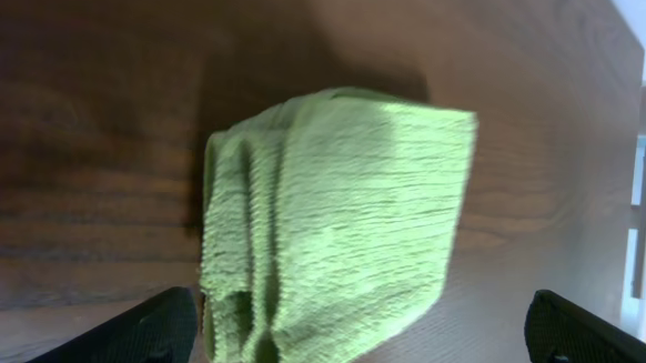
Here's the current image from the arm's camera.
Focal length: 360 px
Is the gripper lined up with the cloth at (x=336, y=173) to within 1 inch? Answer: yep
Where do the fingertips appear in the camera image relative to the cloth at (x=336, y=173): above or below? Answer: below
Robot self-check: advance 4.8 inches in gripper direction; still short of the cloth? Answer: nope
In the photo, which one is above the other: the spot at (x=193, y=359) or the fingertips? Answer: the fingertips
